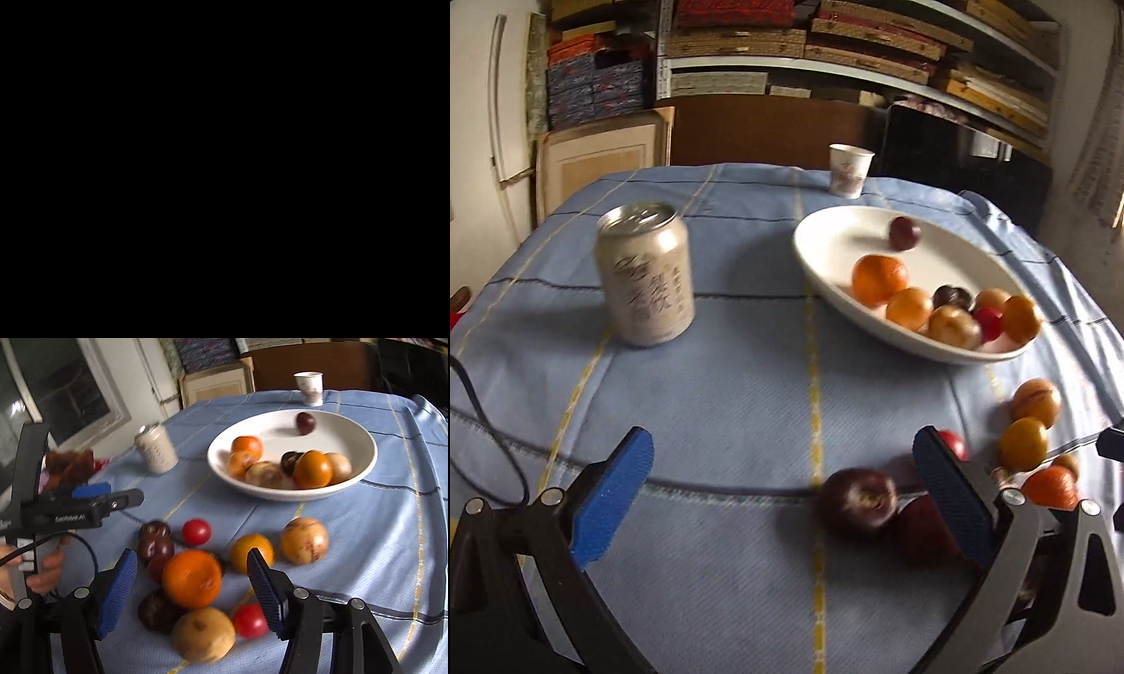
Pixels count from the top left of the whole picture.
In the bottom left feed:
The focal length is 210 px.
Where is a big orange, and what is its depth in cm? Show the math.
Pixel: (192, 579)
Edges: (161, 577), (222, 581)
Apparent size = √((222 - 161)² + (581 - 577)²) = 61 px
Physical size ≈ 4.4 cm
Distance = focal length × physical size / apparent size = 210 × 4.4 / 61 = 15.1 cm
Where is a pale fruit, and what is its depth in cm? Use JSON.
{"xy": [203, 635], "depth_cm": 11.7}
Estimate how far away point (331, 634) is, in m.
0.105
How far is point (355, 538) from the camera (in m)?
0.156
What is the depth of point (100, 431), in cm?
135.2
